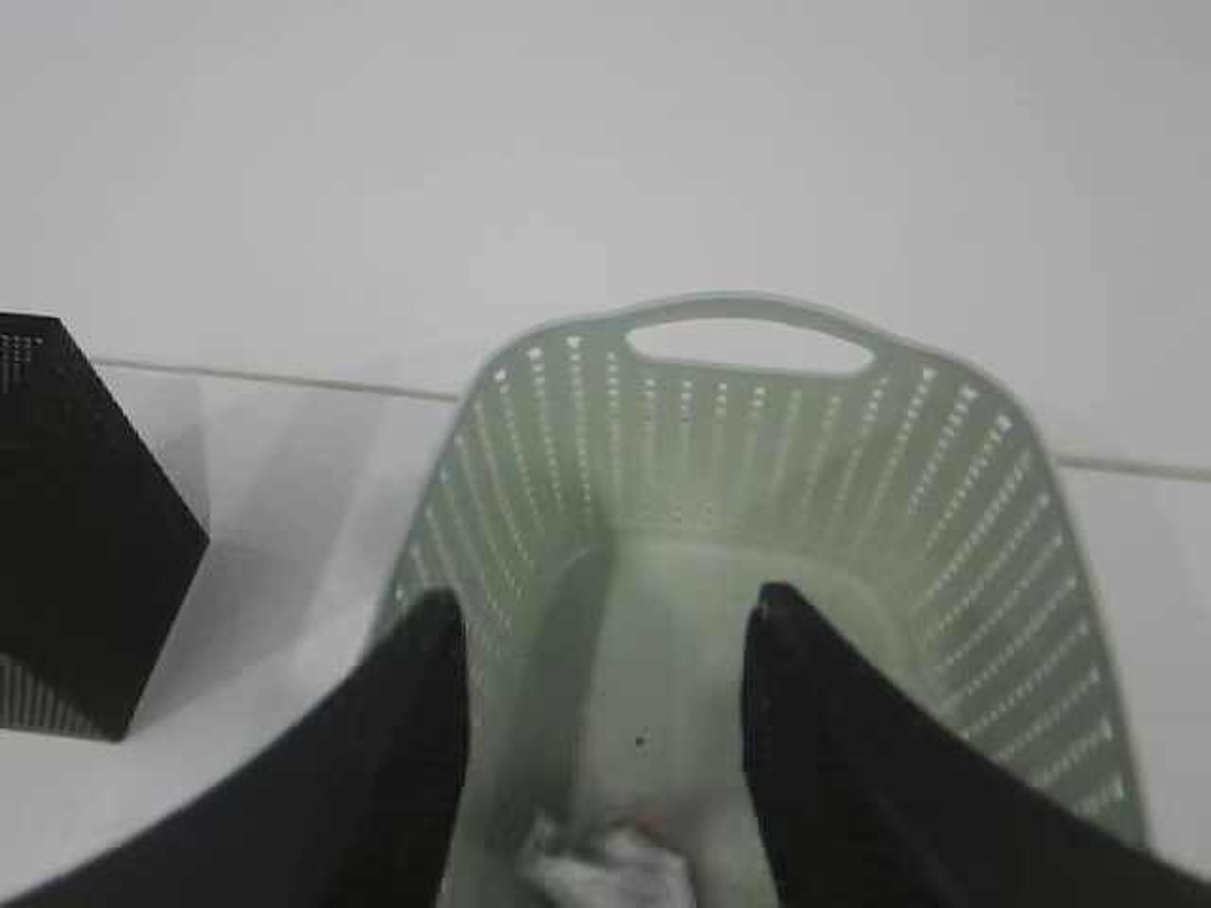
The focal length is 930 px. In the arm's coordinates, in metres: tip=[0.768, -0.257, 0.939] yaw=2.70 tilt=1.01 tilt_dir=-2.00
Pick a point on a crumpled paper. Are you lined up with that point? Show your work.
Crumpled paper: pixel (606, 874)
Spot straight below the gripper: (607, 831)
Gap right in the image ≈ 0.000 m
Gap up in the image ≈ -0.011 m
Image right, in the arm's axes = (cos(yaw), sin(yaw)) = (cos(2.70), sin(2.70)) = (-0.904, 0.427)
Image up, in the arm's axes = (-sin(yaw), cos(yaw)) = (-0.427, -0.904)
Move = gap right · image right + gap up · image up = 0.000 · (-0.904, 0.427) + (-0.011) · (-0.427, -0.904) = (0.005, 0.010) m
Target = tip + move = (0.768, -0.257) + (0.005, 0.010) = (0.773, -0.247) m
Distance to move = √(0.005² + 0.010²) = 0.011 m
Lined up (within 0.02 m)? 0.011 < 0.02, so yes
